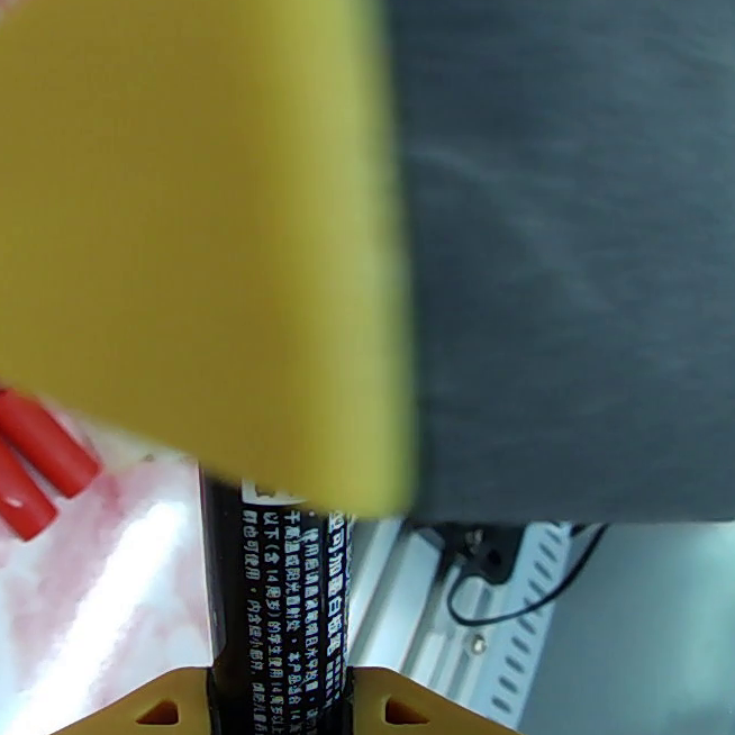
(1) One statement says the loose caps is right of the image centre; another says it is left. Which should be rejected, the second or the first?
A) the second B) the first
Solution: B) the first
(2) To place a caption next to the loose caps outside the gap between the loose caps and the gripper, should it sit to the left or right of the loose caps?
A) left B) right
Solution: A) left
